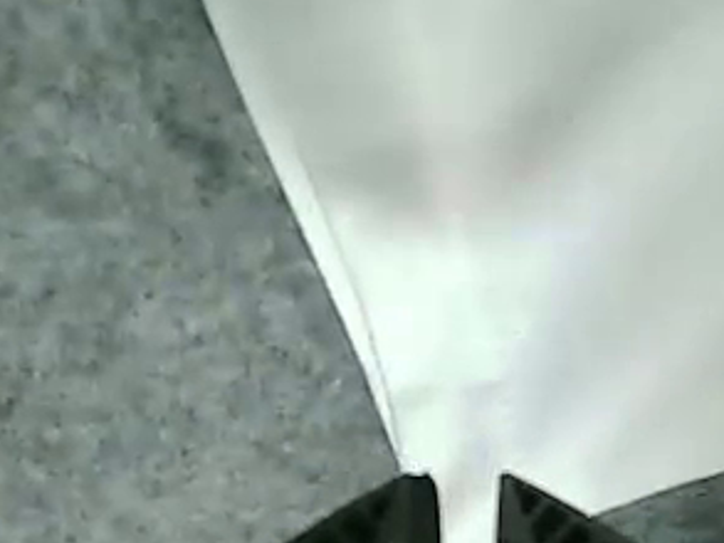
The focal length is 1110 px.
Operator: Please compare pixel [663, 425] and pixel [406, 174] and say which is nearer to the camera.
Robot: Pixel [406, 174]
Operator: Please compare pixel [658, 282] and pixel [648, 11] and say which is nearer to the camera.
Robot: Pixel [648, 11]
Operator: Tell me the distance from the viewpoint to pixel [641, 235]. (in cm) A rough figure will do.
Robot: About 16 centimeters
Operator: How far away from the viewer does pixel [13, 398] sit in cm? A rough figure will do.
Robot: About 17 centimeters
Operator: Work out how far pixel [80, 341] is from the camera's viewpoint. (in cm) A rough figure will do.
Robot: About 16 centimeters
